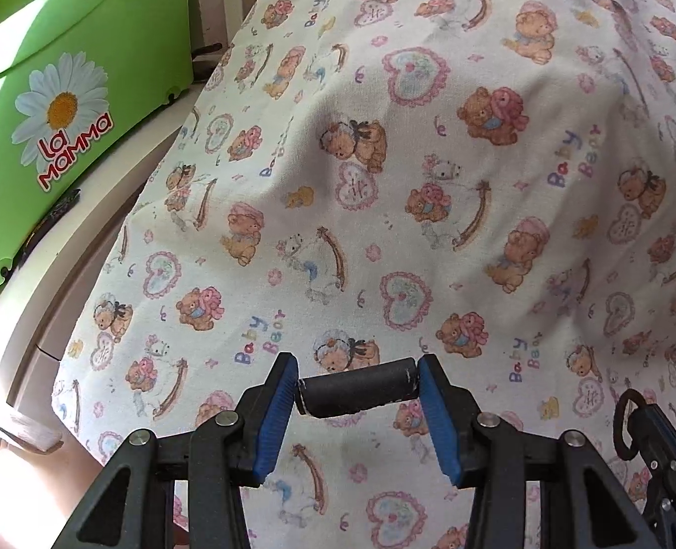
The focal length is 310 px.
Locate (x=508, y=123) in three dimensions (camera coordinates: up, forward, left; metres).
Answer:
(0.072, 0.114, -0.079)

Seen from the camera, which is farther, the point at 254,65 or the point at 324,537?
the point at 254,65

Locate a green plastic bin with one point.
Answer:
(57, 99)

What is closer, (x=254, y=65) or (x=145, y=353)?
(x=145, y=353)

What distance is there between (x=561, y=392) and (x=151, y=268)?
299mm

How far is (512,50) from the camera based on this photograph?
0.333 feet

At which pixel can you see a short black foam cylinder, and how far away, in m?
(357,391), 0.110 m

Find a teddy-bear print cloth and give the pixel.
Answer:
(406,174)

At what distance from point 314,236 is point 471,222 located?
0.306 feet

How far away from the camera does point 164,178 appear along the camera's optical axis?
23.1 cm

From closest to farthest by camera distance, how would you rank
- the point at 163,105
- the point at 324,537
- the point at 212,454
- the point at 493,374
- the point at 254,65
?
1. the point at 212,454
2. the point at 324,537
3. the point at 493,374
4. the point at 254,65
5. the point at 163,105

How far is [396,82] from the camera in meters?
0.124

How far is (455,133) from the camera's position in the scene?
0.128 meters

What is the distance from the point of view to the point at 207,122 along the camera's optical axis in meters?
0.224

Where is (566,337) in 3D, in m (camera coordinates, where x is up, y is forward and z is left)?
(-0.042, 0.160, -0.153)

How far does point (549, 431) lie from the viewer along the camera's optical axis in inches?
5.53

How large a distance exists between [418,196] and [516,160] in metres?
0.056

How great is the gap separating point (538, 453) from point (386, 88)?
15.7 cm

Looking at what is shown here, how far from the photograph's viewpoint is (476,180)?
0.457ft

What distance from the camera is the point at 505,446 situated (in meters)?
0.060
